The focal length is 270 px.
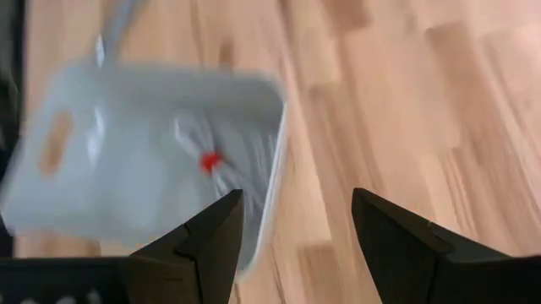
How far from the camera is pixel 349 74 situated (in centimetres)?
27.1

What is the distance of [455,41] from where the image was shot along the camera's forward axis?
263mm

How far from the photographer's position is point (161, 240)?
0.06m

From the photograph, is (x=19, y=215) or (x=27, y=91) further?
(x=27, y=91)

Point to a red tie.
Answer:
(211,160)

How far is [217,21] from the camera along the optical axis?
0.32 meters

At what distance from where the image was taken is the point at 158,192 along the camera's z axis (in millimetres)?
272

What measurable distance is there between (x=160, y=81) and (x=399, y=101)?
25.4cm

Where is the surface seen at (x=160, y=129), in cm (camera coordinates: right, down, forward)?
(-12.3, -2.5, 28.9)

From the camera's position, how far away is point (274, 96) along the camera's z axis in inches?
10.99

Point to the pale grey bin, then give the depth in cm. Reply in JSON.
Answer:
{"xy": [76, 194], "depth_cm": 28.8}

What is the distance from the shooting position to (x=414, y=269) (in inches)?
2.60

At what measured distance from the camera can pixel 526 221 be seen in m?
0.22

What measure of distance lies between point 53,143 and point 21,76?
0.11 metres

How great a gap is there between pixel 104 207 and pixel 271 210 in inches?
6.89

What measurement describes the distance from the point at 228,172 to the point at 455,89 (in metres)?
0.23

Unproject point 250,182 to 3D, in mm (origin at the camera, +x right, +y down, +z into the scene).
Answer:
(-24, 29, 260)

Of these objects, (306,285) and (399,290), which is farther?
(306,285)

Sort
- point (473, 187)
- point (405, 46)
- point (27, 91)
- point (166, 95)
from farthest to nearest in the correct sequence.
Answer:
point (27, 91)
point (166, 95)
point (405, 46)
point (473, 187)
